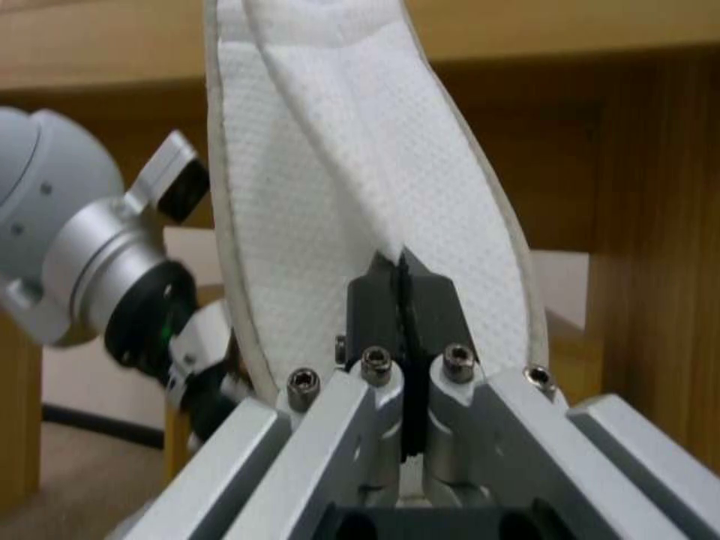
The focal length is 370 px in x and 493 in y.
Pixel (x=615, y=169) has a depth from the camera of 548 mm.
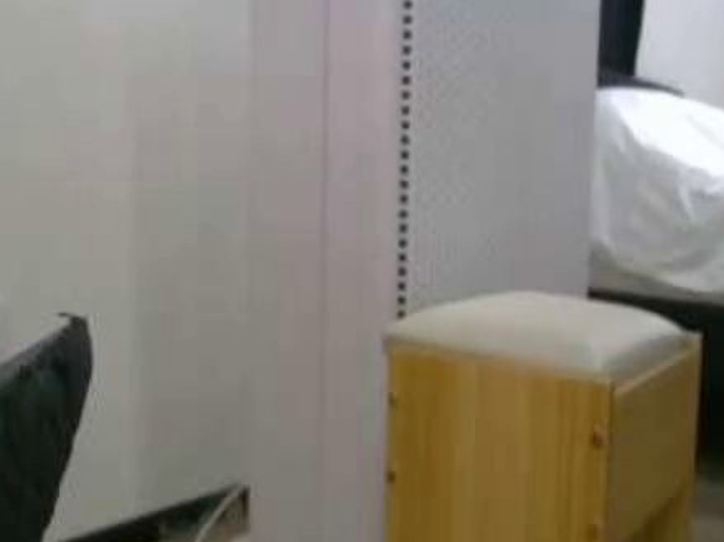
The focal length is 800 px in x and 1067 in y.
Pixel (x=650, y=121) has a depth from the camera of 2131 mm.
